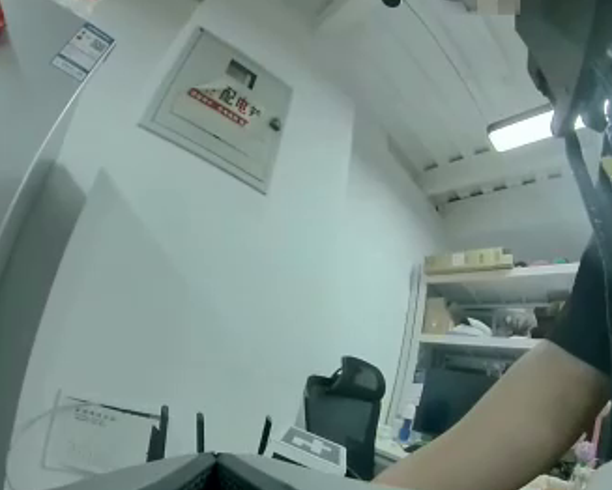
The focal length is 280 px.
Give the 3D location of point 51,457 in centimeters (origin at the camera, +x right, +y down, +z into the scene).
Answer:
(-57.7, 48.6, 36.1)

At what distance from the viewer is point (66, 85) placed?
13.46 inches

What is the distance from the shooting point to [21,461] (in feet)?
1.01

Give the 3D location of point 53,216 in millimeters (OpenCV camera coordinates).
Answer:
(-722, -129, 635)

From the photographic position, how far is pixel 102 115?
0.68 m

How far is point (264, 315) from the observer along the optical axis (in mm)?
884

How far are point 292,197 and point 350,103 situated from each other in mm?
783

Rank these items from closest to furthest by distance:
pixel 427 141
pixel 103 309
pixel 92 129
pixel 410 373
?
pixel 103 309 → pixel 92 129 → pixel 410 373 → pixel 427 141

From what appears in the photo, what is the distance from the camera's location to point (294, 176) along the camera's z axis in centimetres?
110.2

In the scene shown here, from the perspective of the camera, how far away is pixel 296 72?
1270 mm

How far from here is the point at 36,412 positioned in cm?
37.4

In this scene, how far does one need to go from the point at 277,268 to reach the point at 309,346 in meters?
0.31

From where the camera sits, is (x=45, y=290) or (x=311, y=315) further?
(x=311, y=315)

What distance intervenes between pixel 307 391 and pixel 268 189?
0.74m

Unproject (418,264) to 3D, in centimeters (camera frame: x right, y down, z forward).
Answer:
(84.8, 12.7, 220.1)

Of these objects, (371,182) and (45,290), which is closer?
(45,290)

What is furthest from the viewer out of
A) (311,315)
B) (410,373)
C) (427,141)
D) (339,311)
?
(427,141)

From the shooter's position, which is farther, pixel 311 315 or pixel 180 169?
pixel 311 315

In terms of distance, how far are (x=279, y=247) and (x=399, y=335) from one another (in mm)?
1301

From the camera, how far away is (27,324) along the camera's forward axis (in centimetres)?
51.7

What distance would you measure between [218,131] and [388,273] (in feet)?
4.50

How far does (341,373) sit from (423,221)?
68.61 inches

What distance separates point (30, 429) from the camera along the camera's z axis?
351mm
